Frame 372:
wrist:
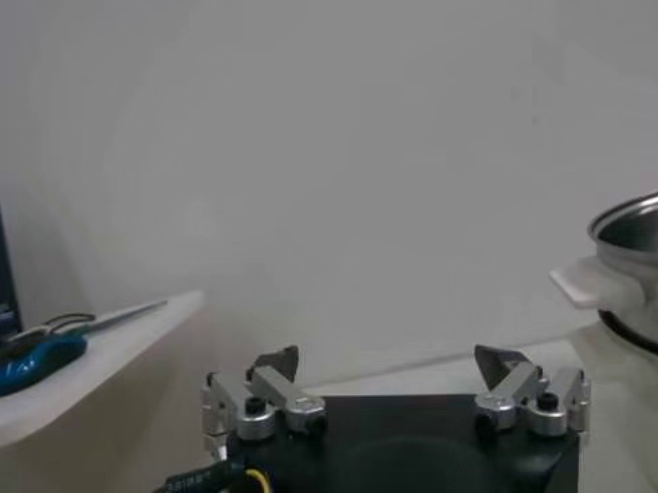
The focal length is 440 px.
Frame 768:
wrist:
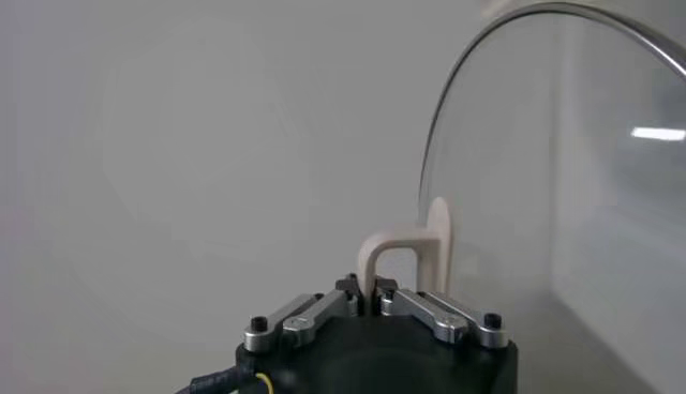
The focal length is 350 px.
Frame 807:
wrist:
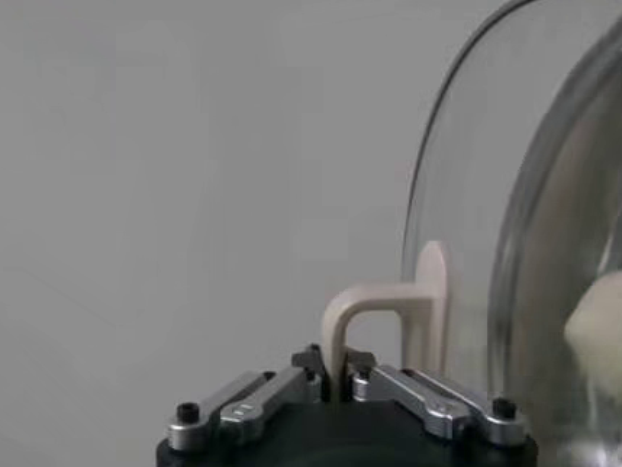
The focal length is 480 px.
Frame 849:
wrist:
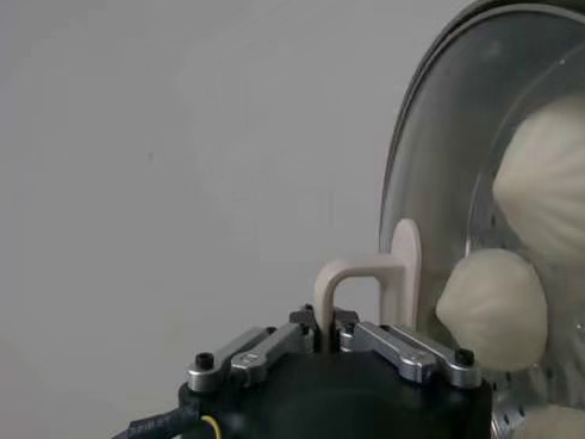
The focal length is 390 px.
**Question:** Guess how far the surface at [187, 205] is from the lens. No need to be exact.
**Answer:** It's 495 millimeters away.

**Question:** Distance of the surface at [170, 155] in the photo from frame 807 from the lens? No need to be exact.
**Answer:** The depth is 532 millimeters.

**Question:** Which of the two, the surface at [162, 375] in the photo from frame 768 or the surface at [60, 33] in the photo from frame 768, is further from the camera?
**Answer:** I'd go with the surface at [162, 375] in the photo from frame 768.

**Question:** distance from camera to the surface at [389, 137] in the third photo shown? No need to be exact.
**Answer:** Somewhere near 519 millimeters.

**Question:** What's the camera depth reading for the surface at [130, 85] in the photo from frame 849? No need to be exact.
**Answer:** About 479 millimeters from the camera.

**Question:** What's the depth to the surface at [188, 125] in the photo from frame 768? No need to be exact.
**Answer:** Looks like 614 millimeters.

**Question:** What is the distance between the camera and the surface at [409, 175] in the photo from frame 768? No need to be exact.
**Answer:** I'd say 600 millimeters.

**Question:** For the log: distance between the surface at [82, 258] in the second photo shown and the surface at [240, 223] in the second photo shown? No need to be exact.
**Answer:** Close to 336 millimeters.

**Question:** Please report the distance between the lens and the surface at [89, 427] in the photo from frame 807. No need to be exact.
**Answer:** The depth is 552 millimeters.

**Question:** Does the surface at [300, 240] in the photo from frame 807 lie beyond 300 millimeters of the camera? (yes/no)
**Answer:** Yes

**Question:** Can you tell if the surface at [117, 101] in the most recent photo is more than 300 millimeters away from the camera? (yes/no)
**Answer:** Yes

